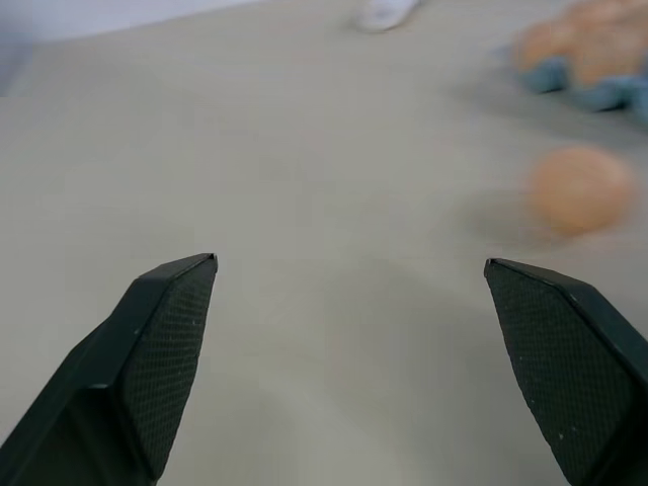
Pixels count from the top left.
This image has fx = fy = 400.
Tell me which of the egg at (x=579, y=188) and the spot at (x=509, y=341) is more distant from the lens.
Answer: egg at (x=579, y=188)
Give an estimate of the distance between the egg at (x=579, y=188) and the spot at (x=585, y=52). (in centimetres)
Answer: 14.0
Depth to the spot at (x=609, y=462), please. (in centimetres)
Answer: 6.0
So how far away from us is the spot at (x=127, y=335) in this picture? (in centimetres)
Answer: 6.2
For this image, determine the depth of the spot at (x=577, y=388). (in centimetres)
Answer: 6.7
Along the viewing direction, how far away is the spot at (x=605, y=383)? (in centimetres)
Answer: 6.1
